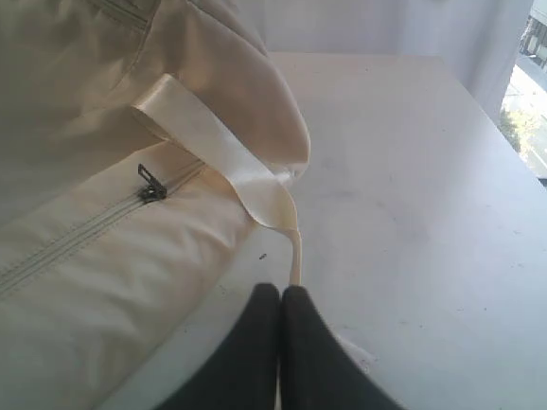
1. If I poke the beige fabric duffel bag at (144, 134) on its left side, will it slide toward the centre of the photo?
yes
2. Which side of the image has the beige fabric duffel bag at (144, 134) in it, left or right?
left
